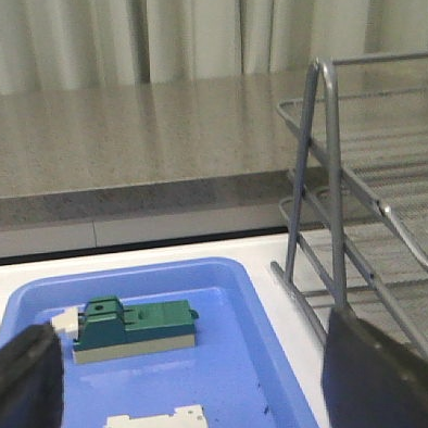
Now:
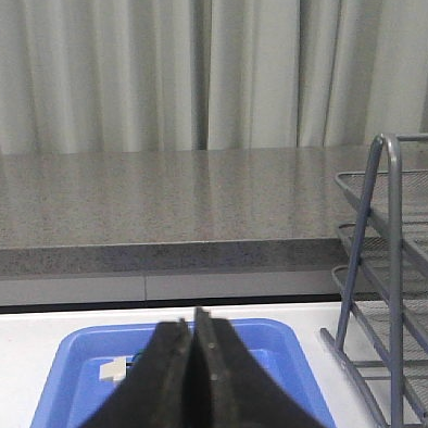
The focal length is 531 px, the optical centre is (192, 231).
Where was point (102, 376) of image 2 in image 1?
[55, 328]
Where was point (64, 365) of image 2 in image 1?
[15, 320]
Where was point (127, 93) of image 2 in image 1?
[60, 26]
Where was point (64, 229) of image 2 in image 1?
[3, 179]
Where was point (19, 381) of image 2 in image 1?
out of view
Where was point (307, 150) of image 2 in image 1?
[254, 78]
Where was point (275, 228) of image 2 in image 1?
[222, 163]
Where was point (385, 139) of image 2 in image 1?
[320, 64]
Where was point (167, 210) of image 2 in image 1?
[111, 151]
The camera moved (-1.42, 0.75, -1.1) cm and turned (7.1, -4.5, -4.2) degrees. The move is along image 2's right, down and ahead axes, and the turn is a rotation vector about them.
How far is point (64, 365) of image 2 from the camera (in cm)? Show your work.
Same point in image 1: (15, 320)
Lens distortion: small
Corrected for the turn = (15, 320) rotated by (-7.1, 4.5, 4.2) degrees = (48, 375)
Shift in x = 48 - 64 = -16 px
Pixels from centre = 48 - 192 = -144 px
Depth = (focal length * move right - pixels from centre * move ahead) / shift = (531 * (-1.42) - (-144) * (-1.1)) / (-16) = (-754.02 - 158.4) / (-16) = -912.42 / (-16) = 57.0 cm
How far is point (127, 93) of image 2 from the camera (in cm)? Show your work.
Same point in image 1: (60, 26)
Lens distortion: small
Corrected for the turn = (60, 26) rotated by (-7.1, 4.5, 4.2) degrees = (120, 94)
Shift in x = 120 - 127 = -7 px, too small to triangulate
Depth ≈ 116.3 cm
